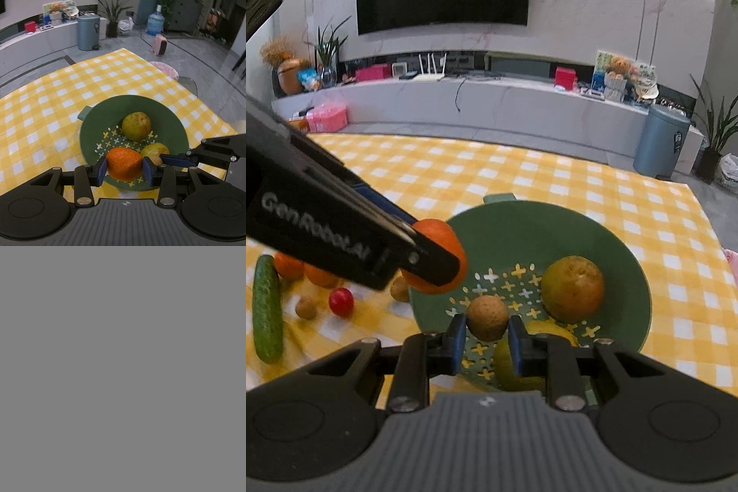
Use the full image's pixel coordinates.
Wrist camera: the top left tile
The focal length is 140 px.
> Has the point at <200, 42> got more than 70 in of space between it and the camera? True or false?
True.
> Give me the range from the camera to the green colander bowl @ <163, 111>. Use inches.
11.5 in.
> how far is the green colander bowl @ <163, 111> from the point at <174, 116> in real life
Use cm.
2.6 cm.
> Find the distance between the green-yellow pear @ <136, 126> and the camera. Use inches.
10.8 in.
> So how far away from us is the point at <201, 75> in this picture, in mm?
1412 mm.
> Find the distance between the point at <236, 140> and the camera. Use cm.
13.2 cm.
